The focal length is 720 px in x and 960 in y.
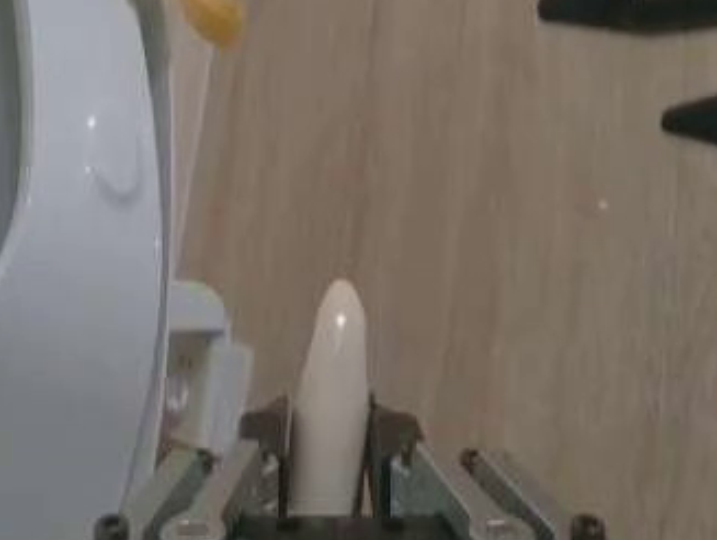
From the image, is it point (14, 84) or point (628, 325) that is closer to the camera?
point (14, 84)

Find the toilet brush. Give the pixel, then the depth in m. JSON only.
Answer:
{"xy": [332, 372], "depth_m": 0.192}

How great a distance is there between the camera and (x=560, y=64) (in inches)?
24.13

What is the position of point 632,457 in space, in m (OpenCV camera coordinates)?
(0.190, 0.098, 0.520)

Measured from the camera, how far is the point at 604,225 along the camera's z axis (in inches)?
22.21

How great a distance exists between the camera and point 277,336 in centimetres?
74.8

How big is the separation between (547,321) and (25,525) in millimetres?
396

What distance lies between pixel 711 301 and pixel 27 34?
1.497ft

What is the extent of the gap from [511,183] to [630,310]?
13.0 centimetres

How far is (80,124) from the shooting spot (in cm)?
36.1

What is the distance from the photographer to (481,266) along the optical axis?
0.622m

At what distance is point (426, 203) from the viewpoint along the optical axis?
26.33 inches

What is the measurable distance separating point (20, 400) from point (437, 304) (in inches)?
15.34

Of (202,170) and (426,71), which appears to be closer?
(426,71)

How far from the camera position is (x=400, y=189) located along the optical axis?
27.12 inches

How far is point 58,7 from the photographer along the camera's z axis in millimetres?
368

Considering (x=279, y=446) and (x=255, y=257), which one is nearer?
(x=279, y=446)

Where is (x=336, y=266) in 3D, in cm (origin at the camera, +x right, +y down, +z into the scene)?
(-2.6, -0.3, 71.9)
